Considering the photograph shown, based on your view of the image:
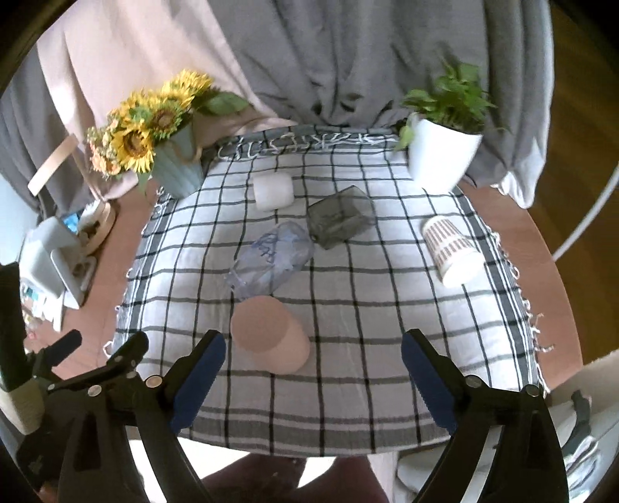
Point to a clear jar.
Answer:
[271,259]

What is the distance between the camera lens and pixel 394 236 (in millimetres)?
374

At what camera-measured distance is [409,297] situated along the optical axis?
1.039 feet

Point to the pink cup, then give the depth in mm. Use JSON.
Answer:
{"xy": [271, 341], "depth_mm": 197}

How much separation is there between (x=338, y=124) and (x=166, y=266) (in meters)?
0.49

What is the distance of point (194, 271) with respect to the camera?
1.208 ft

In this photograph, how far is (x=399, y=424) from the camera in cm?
23.0

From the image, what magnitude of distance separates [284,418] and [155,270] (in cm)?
34.1

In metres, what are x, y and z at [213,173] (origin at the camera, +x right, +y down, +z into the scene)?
(-0.241, -0.225, 0.512)

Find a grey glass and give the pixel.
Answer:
(339, 223)

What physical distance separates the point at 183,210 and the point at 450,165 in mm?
546

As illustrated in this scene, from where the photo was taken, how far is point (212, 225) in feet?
1.38

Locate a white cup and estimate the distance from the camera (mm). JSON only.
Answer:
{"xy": [273, 192], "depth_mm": 380}

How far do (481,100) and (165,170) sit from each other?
63.2 centimetres

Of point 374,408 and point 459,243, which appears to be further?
point 459,243

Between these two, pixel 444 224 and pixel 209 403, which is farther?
pixel 444 224

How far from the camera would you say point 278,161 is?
0.51m

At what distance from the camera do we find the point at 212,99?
372 mm

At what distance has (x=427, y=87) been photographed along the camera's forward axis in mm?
377

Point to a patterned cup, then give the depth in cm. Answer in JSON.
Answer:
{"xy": [453, 252], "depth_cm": 28.2}

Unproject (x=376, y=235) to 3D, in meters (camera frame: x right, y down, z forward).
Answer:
(0.103, -0.050, 0.378)

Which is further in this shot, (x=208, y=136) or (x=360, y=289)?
(x=208, y=136)

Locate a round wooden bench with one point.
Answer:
[542, 248]
